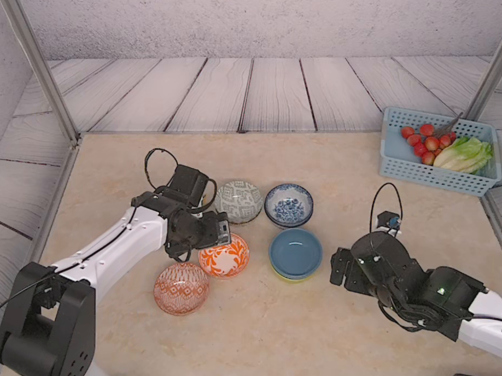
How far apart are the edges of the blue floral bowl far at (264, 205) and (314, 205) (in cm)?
12.2
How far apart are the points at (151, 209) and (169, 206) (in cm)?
3.1
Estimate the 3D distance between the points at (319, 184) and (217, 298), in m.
0.410
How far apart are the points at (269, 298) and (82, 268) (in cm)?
51.7
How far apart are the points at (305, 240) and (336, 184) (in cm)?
25.3
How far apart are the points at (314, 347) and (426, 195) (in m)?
0.509
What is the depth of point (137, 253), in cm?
57.4
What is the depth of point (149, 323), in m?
0.877
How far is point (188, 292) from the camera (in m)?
0.911
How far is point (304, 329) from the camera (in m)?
0.864
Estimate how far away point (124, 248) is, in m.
0.542
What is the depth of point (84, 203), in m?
1.085
